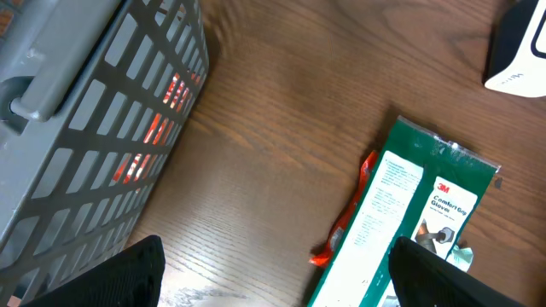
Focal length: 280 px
hey, could you tell me where the packet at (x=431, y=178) is compared to the gripper's fingertips? i'd like x, y, z in meters, with the camera's axes being x right, y down, z forward.
(0.188, -0.003, 0.235)
